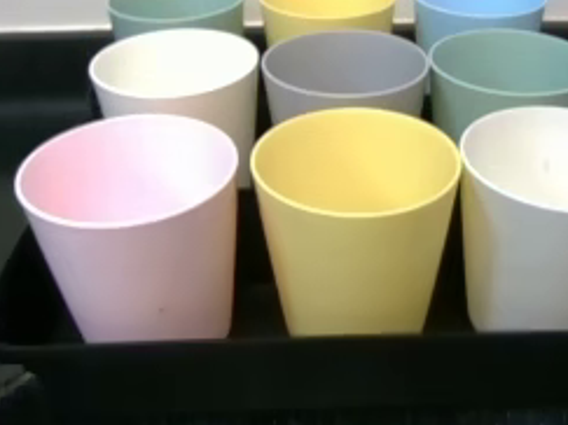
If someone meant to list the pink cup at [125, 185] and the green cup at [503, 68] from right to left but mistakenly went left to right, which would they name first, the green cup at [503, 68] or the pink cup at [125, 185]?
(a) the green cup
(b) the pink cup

b

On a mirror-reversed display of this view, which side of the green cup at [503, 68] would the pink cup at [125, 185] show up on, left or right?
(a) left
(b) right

b

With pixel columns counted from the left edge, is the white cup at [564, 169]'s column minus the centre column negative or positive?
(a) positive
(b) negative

a

